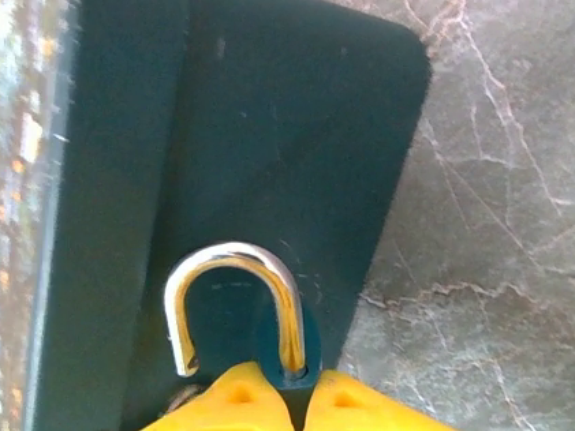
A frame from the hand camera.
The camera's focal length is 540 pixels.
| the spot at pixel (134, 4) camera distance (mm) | 65 |
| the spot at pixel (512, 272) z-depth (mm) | 99 |
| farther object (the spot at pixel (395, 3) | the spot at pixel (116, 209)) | spot at pixel (395, 3) |
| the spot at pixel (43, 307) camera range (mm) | 73 |
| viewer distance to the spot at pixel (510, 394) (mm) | 101 |
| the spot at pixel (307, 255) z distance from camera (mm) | 105 |
